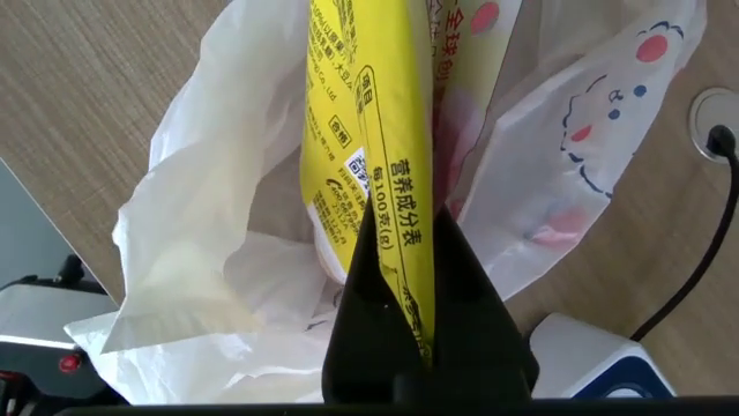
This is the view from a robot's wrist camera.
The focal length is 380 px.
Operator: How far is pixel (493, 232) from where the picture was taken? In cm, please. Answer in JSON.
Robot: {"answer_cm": 20.9}
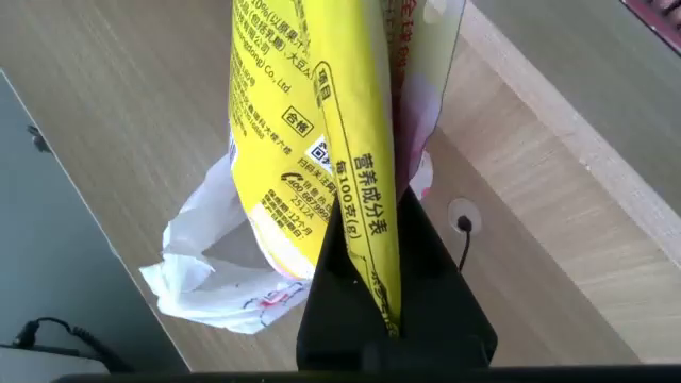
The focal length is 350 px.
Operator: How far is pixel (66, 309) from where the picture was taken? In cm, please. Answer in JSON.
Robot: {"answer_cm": 79.1}
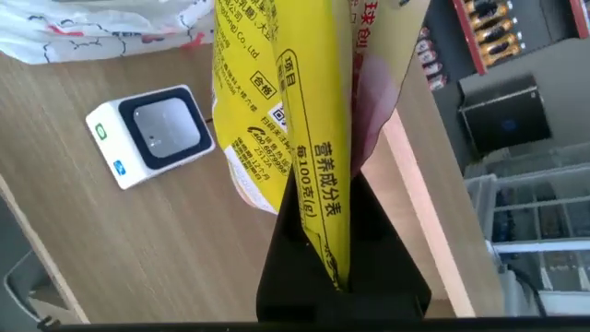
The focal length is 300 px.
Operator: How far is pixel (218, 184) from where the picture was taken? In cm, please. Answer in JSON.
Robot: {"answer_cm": 43.5}
